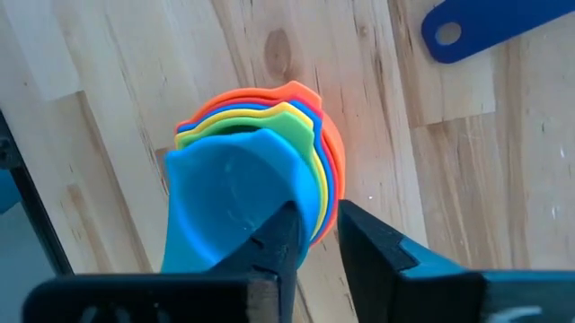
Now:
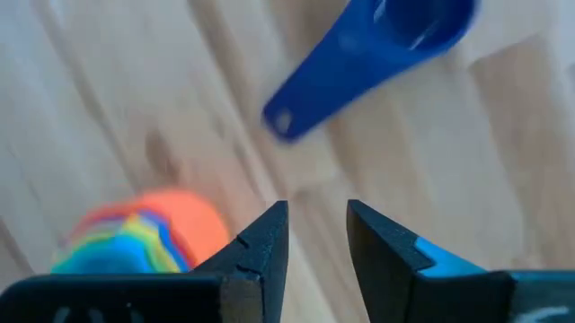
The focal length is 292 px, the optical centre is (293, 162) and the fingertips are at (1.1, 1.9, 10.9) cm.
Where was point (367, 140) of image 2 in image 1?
[550, 70]
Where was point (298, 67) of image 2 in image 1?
out of view
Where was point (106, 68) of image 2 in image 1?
out of view
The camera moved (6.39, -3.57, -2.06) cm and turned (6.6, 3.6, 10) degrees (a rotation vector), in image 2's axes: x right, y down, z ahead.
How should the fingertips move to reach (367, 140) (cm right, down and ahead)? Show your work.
In image 1: (550, 70)
Lens distortion: small
With the camera's turn undone = (550, 70) rotated by (-6.6, -3.6, -10) degrees = (496, 71)
Disparity in x = 496 − 367 = 129 px
Pixels from centre = 496 − 293 = 203 px
Depth = (focal length × move right − pixels from centre × move ahead) / disparity = (292 × 6.39 − 203 × (-2.06)) / 129 = (1865.88 − (-418.18)) / 129 = 2284.06 / 129 = 17.7 cm
Right of the camera = (x − centre x) × depth / focal length = (367 − 293) × 17.7 / 292 = 4.5 cm
Down from the camera = (y − centre y) × depth / focal length = (140 − 162) × 17.7 / 292 = -1.3 cm
From the fingertips = (right, down, depth) − fingertips = (4.5, -1.3, 17.7) − (1.1, 1.9, 10.9) = (3.4, -3.2, 6.8) cm
Would closing now pinch that exact spot? no
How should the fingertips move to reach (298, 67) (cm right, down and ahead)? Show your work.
In image 1: out of view, so can't triangulate
Depth ≈ 15.9 cm
Right of the camera = (x − centre x) × depth / focal length = (298 − 293) × 15.9 / 292 = 0.3 cm
Down from the camera = (y − centre y) × depth / focal length = (67 − 162) × 15.9 / 292 = -5.2 cm
From the fingertips = (right, down, depth) − fingertips = (0.3, -5.2, 15.9) − (1.1, 1.9, 10.9) = (-0.8, -7.1, 5.0) cm
Would closing now pinch that exact spot? no
